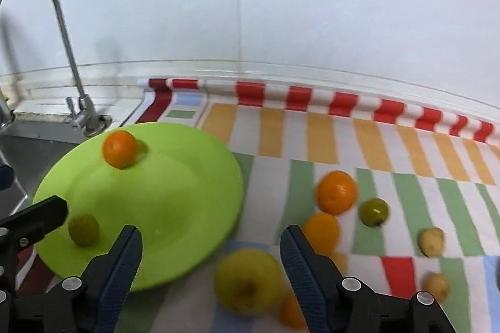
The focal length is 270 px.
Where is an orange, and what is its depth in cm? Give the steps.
Pixel: (119, 149)
Endpoints: (111, 166), (130, 133)
Size in pixels = √((130 − 111)² + (166 − 133)²) = 38 px
True size ≈ 4.3 cm
Distance from the camera = focal length × true size / size in pixels = 270 × 4.3 / 38 = 30.6 cm
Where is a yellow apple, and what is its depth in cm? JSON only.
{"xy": [246, 280], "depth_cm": 15.5}
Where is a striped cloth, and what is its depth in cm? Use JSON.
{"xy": [296, 135], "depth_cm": 33.7}
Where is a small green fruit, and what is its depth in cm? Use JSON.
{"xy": [83, 229], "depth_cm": 21.5}
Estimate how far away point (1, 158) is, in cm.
38.9
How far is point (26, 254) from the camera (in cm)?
21.8
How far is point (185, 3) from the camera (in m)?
0.34
